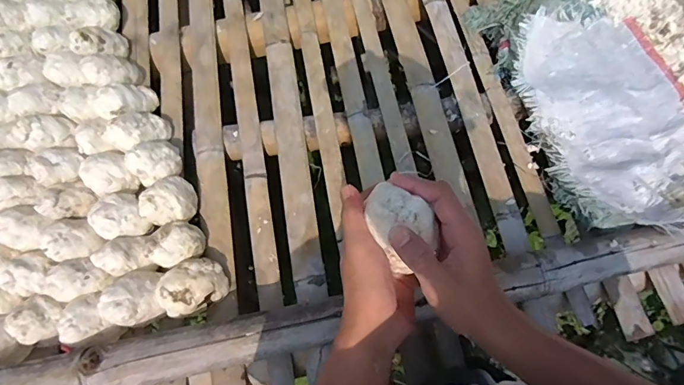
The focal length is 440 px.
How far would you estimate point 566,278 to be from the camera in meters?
0.555

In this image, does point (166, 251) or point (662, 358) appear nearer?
point (166, 251)

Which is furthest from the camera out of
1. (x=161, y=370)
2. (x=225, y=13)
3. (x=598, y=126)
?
(x=225, y=13)

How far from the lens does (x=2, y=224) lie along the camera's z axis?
57.6 centimetres

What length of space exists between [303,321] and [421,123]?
0.385 metres

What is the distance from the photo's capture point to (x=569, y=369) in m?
0.354

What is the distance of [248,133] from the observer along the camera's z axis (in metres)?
0.718

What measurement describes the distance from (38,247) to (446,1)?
0.780 m

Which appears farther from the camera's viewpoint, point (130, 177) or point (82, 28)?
point (82, 28)

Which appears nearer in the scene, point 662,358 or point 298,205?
point 298,205

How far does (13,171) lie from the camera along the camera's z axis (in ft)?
2.043

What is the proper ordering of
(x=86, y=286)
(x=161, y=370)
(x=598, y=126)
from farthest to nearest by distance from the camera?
(x=598, y=126), (x=86, y=286), (x=161, y=370)

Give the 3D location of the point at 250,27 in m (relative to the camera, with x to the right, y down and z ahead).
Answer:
(-0.170, -0.309, 0.822)

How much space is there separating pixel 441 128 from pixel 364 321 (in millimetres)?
449

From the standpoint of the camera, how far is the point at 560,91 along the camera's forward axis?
2.412 feet

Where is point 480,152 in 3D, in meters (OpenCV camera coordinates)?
(0.225, -0.064, 0.716)

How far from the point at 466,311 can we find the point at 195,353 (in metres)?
0.327

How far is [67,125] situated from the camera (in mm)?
676

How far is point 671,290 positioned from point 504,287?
0.934 feet

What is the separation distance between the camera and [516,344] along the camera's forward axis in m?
0.352

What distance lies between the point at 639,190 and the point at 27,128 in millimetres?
896

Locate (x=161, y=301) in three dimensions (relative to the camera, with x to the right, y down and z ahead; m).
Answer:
(-0.228, 0.138, 0.556)

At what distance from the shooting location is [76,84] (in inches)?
27.69
